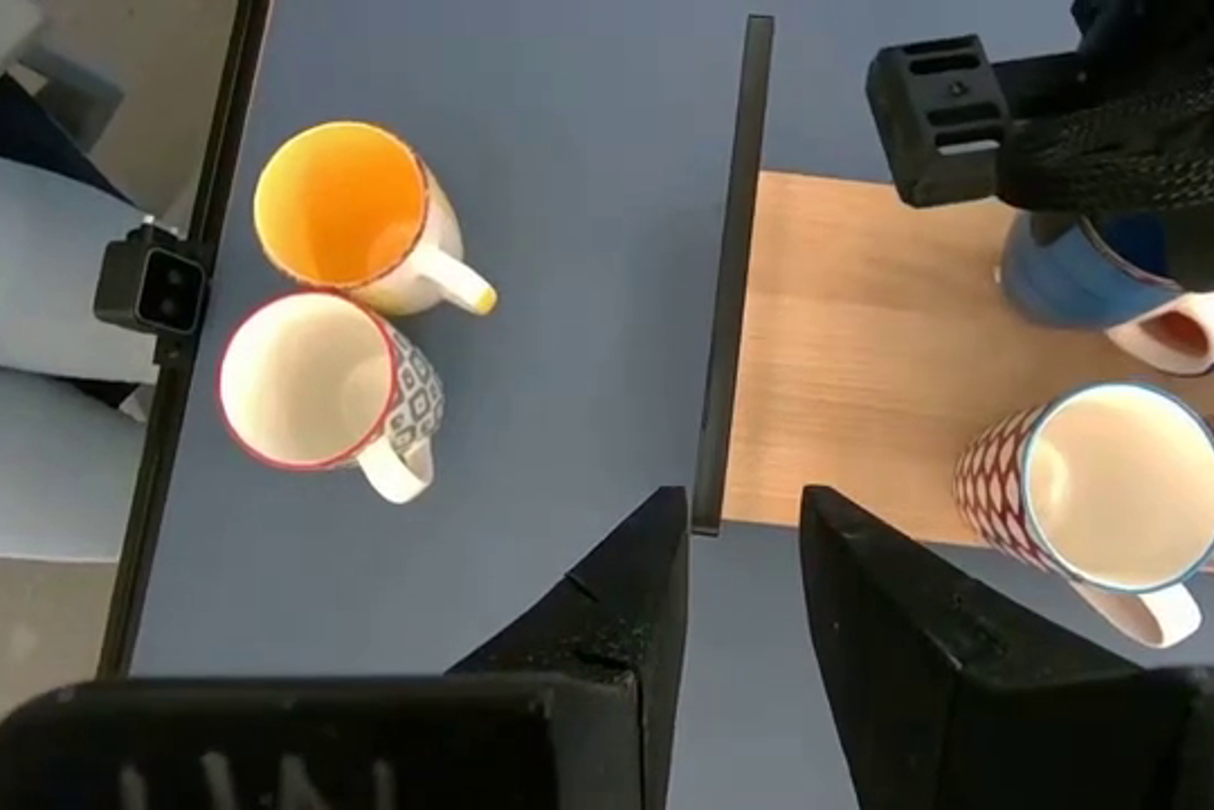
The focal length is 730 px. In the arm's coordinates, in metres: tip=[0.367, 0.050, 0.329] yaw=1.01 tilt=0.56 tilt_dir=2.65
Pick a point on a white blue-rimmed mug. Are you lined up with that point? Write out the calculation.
White blue-rimmed mug: pixel (1091, 480)
Spot straight below the gripper: (733, 544)
Gap right in the image ≈ 0.147 m
Gap up in the image ≈ 0.025 m
Image right, in the arm's axes = (cos(yaw), sin(yaw)) = (cos(1.01), sin(1.01)) = (0.532, 0.847)
Image up, in the arm's axes = (-sin(yaw), cos(yaw)) = (-0.847, 0.532)
Move = gap right × image right + gap up × image up = 0.147 × (0.532, 0.847) + 0.025 × (-0.847, 0.532) = (0.057, 0.138) m
Goal = tip + move = (0.367, 0.050) + (0.057, 0.138) = (0.424, 0.188) m
Distance to move = √(0.057² + 0.138²) = 0.149 m
Lined up (within 0.02 m)? 0.149 ≥ 0.02, so no
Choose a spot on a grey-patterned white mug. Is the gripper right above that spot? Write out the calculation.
Grey-patterned white mug: pixel (331, 394)
Spot straight below the gripper: (733, 544)
Gap right in the image ≈ -0.219 m
Gap up in the image ≈ 0.078 m
Image right, in the arm's axes = (cos(yaw), sin(yaw)) = (cos(1.01), sin(1.01)) = (0.532, 0.847)
Image up, in the arm's axes = (-sin(yaw), cos(yaw)) = (-0.847, 0.532)
Move = gap right × image right + gap up × image up = -0.219 × (0.532, 0.847) + 0.078 × (-0.847, 0.532) = (-0.183, -0.144) m
Goal = tip + move = (0.367, 0.050) + (-0.183, -0.144) = (0.184, -0.094) m
Distance to move = √((-0.183)² + (-0.144)²) = 0.233 m
Lined up (within 0.02 m)? 0.233 ≥ 0.02, so no
